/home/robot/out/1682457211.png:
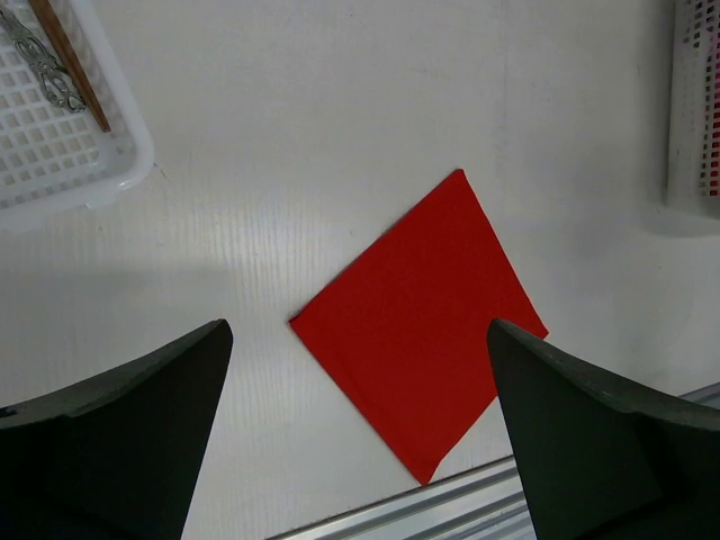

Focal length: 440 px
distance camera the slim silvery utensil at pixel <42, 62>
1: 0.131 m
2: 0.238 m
2

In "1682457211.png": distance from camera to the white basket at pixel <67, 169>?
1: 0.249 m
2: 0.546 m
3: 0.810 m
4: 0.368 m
1

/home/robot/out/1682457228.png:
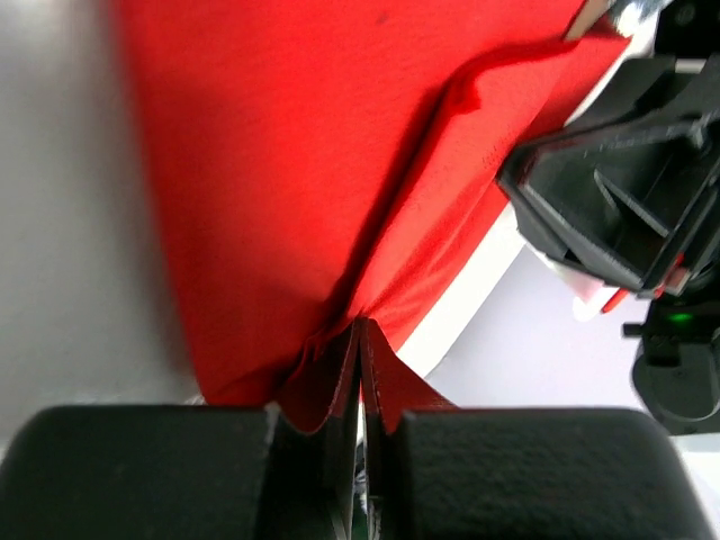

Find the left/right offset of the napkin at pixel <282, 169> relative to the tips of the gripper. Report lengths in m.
0.012 m left

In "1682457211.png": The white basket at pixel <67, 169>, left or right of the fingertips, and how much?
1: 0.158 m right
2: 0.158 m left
2

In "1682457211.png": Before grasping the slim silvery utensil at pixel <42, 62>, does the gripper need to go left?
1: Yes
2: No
1

